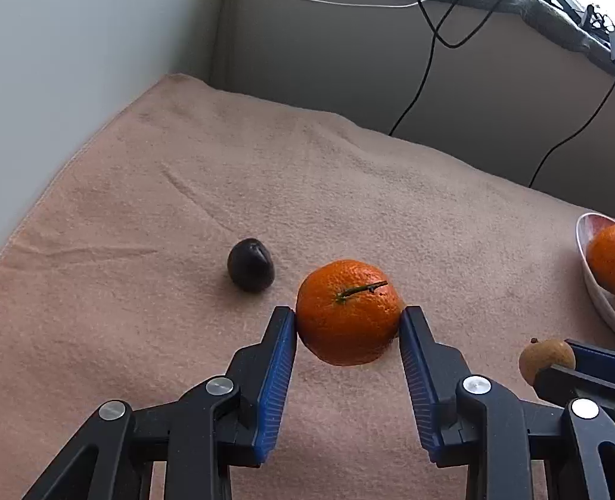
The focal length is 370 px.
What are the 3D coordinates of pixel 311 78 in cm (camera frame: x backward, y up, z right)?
(-43.1, 21.7, 0.1)

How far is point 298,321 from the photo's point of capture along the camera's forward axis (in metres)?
0.117

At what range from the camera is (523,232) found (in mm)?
282

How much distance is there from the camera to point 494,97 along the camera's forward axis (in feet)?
1.323

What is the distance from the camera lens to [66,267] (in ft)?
0.540

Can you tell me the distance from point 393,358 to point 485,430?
0.123 metres

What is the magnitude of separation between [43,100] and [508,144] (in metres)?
0.528

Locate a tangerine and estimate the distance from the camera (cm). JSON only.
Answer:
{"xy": [350, 312], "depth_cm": 11.0}

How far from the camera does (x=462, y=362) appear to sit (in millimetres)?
86

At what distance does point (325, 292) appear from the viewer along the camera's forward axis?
11.5 centimetres

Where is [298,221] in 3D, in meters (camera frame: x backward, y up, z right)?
(-0.231, 0.018, -0.006)

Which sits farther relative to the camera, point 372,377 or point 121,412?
point 372,377

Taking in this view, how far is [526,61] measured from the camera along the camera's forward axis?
1.183ft

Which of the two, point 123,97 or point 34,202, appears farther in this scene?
point 123,97

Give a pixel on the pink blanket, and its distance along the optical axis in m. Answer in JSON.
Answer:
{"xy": [117, 184], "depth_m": 0.210}

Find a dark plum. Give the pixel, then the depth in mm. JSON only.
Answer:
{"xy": [249, 266], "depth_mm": 182}

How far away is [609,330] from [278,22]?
0.486m

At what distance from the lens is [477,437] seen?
64 millimetres

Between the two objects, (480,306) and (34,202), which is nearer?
(34,202)

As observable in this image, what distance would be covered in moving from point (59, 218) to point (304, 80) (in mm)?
353
